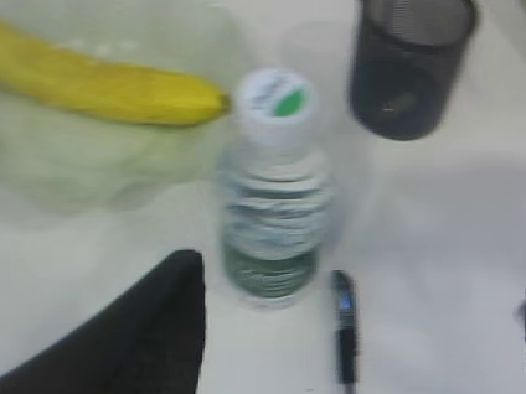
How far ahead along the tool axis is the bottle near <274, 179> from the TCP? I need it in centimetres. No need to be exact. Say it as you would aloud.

Fourteen centimetres

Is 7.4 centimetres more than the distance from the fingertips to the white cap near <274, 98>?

No

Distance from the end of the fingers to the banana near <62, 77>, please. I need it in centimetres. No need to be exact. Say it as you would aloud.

Thirty-six centimetres

